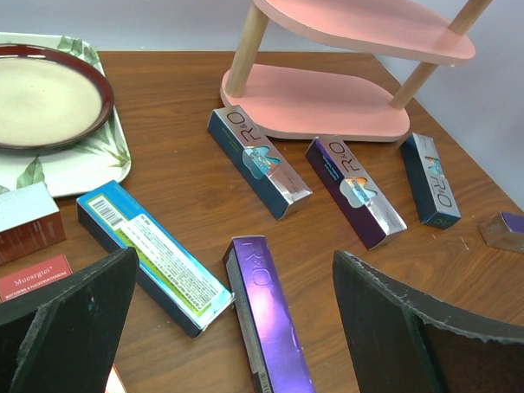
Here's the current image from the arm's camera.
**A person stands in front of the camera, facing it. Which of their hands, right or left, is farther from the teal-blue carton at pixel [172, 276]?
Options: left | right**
left

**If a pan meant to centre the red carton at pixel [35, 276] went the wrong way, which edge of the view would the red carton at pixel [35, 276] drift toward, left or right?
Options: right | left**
left

